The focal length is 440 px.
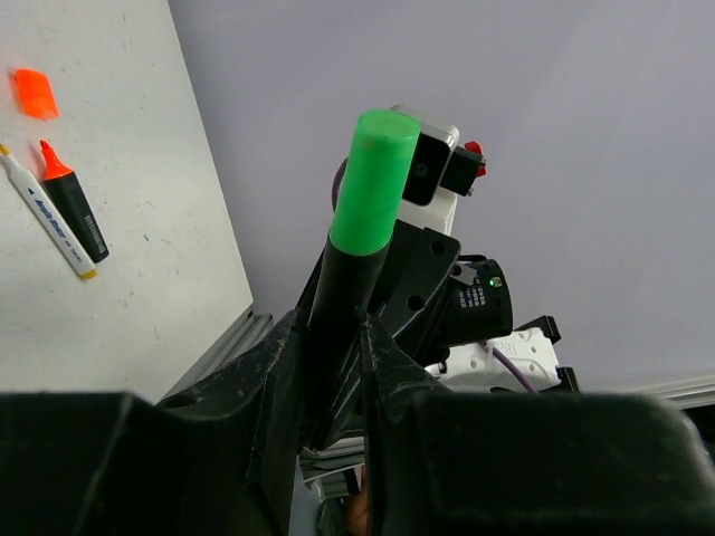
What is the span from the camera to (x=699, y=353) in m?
0.798

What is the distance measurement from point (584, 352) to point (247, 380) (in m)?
0.863

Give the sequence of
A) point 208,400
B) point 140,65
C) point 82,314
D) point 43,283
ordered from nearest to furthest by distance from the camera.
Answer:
point 208,400, point 43,283, point 82,314, point 140,65

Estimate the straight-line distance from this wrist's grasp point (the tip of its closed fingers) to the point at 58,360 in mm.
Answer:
263

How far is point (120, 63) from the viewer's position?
48.0cm

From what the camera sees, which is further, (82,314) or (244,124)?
(244,124)

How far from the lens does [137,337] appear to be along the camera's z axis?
0.411 meters

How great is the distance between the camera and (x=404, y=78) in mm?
707

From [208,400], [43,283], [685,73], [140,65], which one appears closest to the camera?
[208,400]

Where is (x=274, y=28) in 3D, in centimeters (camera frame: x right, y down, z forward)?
(-12.0, -39.0, 69.7)

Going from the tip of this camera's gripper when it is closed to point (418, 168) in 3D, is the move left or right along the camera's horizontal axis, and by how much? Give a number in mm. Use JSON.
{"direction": "right", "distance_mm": 42}

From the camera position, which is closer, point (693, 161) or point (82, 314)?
point (82, 314)

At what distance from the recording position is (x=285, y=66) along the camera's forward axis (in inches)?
27.92

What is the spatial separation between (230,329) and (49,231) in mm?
344

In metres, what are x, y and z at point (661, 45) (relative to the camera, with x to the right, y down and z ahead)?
(0.489, -0.355, 0.679)

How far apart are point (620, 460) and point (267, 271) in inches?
30.66

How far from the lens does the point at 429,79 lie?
2.318 ft

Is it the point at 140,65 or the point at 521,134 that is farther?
the point at 521,134

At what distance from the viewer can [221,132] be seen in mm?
735

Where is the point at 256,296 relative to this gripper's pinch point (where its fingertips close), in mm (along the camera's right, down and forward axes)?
(-164, 28, 654)

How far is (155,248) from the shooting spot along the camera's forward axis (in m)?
0.477

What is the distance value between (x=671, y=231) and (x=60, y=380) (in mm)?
891

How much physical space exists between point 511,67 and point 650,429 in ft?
2.566

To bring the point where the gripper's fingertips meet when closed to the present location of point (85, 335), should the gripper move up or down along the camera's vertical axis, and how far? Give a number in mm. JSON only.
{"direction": "down", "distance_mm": 33}

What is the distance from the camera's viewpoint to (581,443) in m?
0.032

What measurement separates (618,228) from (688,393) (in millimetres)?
348

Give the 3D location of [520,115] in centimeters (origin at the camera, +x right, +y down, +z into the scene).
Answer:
(28.0, -25.7, 71.3)
